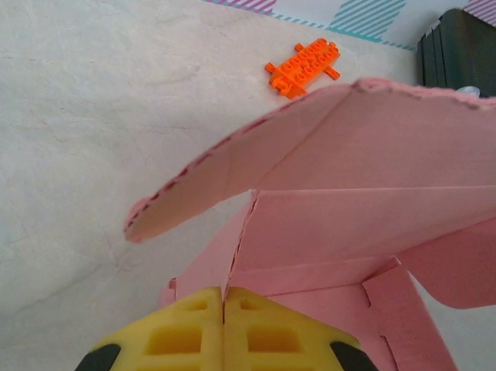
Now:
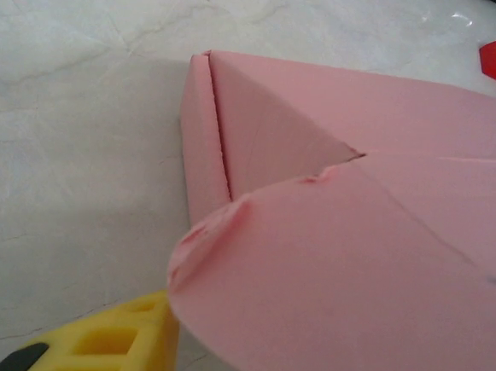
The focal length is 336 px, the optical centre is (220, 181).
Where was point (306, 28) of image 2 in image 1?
hidden
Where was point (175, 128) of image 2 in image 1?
hidden
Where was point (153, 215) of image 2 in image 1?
out of view
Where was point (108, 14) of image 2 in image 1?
[103, 228]
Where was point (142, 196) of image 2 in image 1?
out of view
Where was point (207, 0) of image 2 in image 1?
hidden
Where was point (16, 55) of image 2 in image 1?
[17, 284]
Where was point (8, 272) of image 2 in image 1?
out of view
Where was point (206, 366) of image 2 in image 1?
out of view
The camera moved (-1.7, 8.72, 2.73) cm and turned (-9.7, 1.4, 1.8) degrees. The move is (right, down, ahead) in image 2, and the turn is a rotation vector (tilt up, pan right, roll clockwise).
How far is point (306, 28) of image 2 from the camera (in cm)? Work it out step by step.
Match in image 1: hidden, so can't triangulate
Estimated depth ≈ 22.9 cm
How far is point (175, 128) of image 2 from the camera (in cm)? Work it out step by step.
Match in image 1: hidden, so can't triangulate
Estimated depth ≈ 16.5 cm
